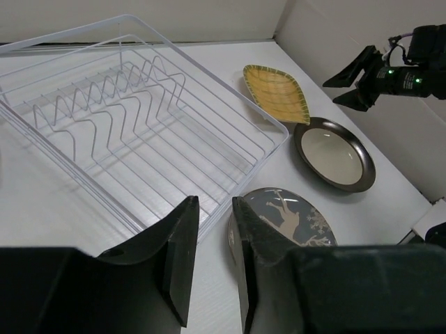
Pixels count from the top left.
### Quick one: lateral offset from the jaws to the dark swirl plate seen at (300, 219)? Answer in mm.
Right by 147mm.

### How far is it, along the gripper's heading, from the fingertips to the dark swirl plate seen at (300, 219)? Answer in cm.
Roughly 16.9cm.

